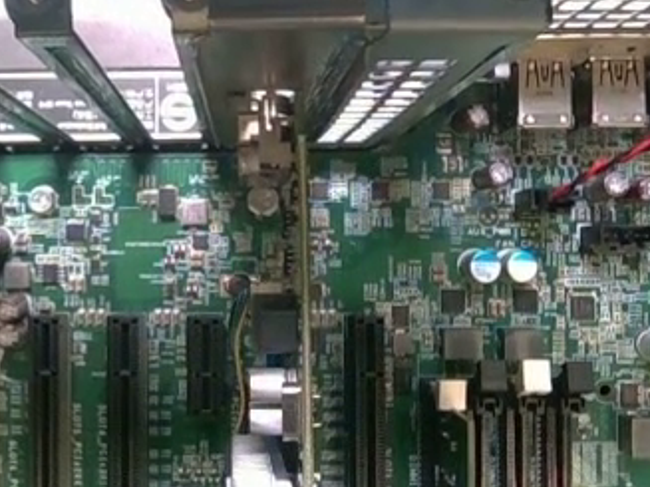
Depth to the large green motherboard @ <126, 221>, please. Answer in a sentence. Its depth is about 8.0 inches.
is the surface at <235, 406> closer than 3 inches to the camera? nope
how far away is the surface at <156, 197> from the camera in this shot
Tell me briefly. Maybe 8.1 inches.
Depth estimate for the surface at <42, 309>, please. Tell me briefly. 7.9 inches from the camera.
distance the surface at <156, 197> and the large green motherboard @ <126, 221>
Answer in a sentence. The distance is about 0.4 inches.
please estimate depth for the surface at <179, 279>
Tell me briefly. Depth: 8.1 inches.
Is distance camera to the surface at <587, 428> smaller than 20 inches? yep
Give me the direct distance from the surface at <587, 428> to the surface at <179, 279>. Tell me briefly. About 4.4 inches, straight-line.
